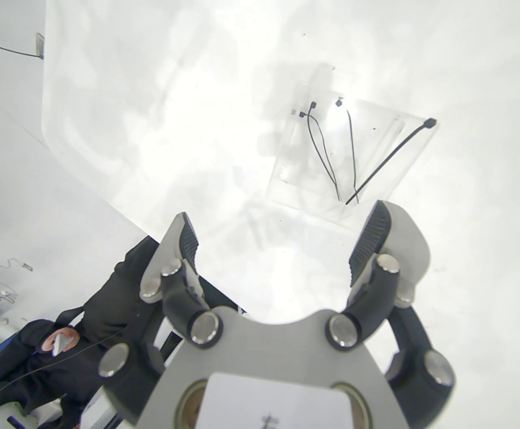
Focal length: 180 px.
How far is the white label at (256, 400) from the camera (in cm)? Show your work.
True size ≈ 3.4 cm
Opposite edges: (202, 400), (349, 400)
Size in pixels = 349 − 202 = 147 px
Distance = focal length × true size ÷ size in pixels = 180 × 3.4 ÷ 147 = 4.2 cm
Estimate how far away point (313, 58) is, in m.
0.14
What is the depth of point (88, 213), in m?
1.36
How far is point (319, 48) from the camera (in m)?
0.14
